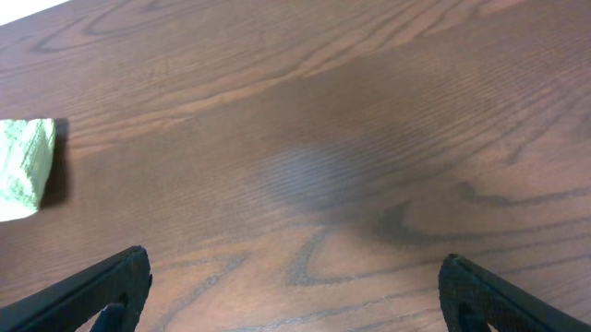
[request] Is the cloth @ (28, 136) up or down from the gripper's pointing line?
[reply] Down
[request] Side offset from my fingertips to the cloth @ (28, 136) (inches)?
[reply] Left 12.3 in
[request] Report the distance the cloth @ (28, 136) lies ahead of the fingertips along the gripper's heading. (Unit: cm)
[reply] 25.6 cm
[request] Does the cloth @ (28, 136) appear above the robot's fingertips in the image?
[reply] Yes
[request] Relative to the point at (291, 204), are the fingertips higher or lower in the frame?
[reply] Lower
